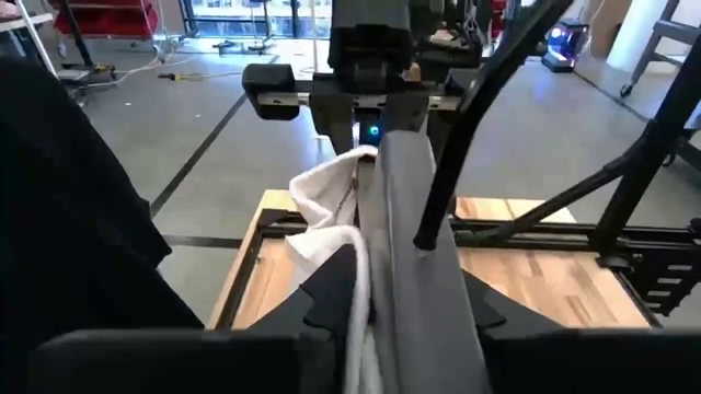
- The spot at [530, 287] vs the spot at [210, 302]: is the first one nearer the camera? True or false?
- True
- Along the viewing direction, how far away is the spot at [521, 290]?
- 62.2 cm
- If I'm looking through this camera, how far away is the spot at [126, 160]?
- 231.7 cm
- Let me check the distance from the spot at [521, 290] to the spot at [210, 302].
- 125.4 cm
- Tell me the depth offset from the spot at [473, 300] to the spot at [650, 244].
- 58.8 cm
